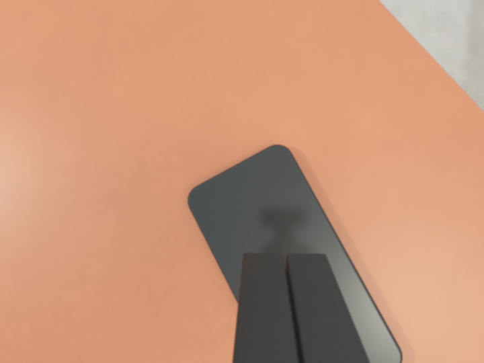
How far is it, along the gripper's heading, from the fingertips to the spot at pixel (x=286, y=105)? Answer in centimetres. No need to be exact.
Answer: Around 19 centimetres to go.
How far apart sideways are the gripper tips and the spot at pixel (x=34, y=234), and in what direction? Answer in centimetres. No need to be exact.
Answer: Looks like 15 centimetres left.
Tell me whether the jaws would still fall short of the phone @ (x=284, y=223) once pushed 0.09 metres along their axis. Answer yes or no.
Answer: Yes.
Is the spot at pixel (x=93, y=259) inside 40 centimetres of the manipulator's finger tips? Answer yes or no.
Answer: Yes.
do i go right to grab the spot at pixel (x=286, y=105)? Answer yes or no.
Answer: Yes.
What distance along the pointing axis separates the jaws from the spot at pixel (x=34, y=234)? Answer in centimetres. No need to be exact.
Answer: Roughly 16 centimetres.
